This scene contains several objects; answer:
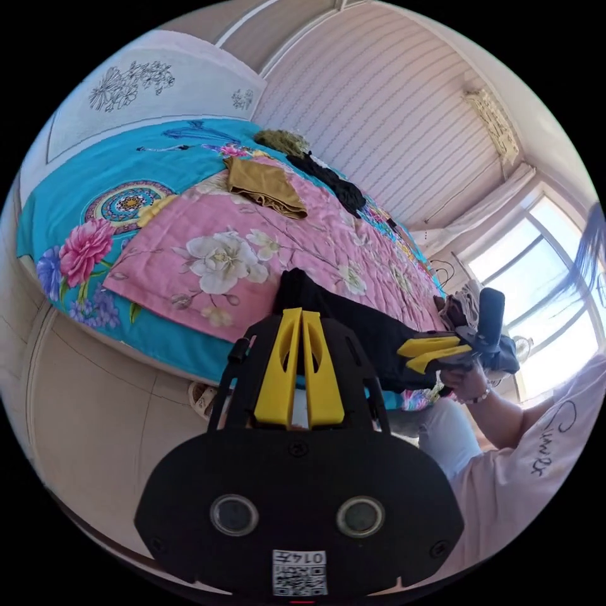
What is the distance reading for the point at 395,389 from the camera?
439 mm

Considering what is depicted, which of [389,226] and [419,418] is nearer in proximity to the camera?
[419,418]

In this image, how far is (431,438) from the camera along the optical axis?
48.3 cm

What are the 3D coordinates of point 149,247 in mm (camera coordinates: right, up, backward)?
(-265, 106, -223)

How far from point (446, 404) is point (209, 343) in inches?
37.66

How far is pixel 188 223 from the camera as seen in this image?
11.24 inches

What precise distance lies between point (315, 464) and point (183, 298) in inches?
11.22

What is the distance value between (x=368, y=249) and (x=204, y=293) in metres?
0.760

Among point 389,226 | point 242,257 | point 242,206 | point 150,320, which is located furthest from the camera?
point 389,226

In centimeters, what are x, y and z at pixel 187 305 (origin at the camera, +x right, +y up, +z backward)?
(-18.4, 0.7, -24.3)

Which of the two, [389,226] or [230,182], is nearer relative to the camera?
[230,182]

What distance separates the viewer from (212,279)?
0.275 m

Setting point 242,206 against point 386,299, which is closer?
point 242,206

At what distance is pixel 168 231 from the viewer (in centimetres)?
25.4

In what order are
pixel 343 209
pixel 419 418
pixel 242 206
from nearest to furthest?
pixel 242 206, pixel 419 418, pixel 343 209

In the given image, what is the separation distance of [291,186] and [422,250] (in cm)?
258.5

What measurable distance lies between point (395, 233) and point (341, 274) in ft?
4.622

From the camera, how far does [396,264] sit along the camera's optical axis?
3.037ft

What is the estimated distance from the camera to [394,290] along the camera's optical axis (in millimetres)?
703

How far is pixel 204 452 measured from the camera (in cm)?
4.1

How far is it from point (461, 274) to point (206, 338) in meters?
2.958

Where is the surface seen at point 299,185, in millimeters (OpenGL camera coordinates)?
(-24, 570, -705)

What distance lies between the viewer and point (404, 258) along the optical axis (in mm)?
1073
